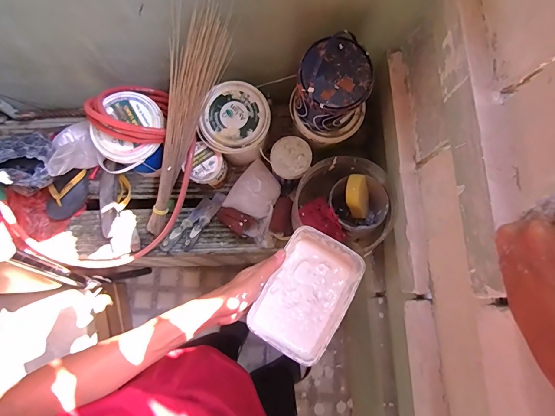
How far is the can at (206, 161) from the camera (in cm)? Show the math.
Edge pixels: (203, 142), (195, 182)
Physical size ≈ 11.4 cm
Size in the image = √((203 − 195)² + (182 − 142)²) = 41 px
Focal length ≈ 340 px
Distance = focal length × physical size / size in the image = 340 × 11.4 / 41 = 94.5 cm
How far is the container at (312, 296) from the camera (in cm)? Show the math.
Edge pixels: (338, 241), (277, 350)
Physical size ≈ 18.4 cm
Size in the image = √((338 − 277)² + (350 − 241)²) = 125 px
Distance = focal length × physical size / size in the image = 340 × 18.4 / 125 = 50.0 cm
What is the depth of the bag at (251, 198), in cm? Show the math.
Edge pixels: (230, 190), (274, 244)
Physical size ≈ 20.4 cm
Size in the image = √((274 − 230)² + (244 − 190)²) = 70 px
Distance = focal length × physical size / size in the image = 340 × 20.4 / 70 = 99.1 cm
